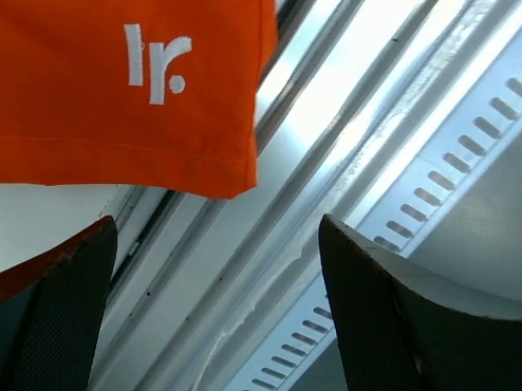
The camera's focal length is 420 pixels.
(1) Compute the distance between the fingertips and the orange cloth at (31, 29). (in cm)
Solution: Looks like 10.8 cm.
